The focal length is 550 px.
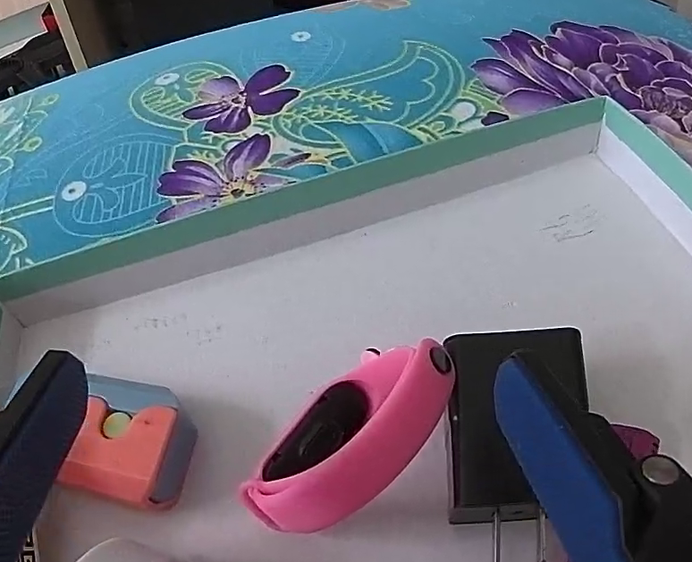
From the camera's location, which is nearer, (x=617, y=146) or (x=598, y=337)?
(x=598, y=337)

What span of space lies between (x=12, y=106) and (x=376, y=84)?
0.26m

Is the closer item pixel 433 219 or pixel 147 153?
pixel 433 219

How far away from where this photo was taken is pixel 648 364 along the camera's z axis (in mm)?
174

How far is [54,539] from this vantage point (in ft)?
0.51

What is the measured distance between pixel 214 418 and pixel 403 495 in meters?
0.07

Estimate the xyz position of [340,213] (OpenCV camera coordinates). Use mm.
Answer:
(-2, -28, 224)

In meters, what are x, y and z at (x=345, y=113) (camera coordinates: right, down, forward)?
(0.001, -0.089, 0.284)

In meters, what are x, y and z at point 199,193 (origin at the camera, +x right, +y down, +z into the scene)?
(-0.071, -0.042, 0.259)

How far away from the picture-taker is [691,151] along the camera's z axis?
0.24 m

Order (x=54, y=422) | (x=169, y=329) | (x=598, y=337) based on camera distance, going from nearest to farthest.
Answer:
1. (x=54, y=422)
2. (x=598, y=337)
3. (x=169, y=329)

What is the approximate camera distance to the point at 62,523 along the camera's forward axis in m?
0.16

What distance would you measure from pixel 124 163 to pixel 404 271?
0.549 ft

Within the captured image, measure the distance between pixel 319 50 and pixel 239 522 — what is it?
0.28 metres

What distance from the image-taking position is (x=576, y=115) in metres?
0.23

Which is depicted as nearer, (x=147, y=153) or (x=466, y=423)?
(x=466, y=423)

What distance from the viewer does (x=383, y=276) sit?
8.43 inches

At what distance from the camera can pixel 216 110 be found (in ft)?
0.98

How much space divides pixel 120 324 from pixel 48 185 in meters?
0.12

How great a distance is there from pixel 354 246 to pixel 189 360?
81mm

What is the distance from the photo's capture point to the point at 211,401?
0.614 feet

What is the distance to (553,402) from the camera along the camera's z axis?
0.09 meters

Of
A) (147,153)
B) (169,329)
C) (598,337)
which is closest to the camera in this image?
(598,337)
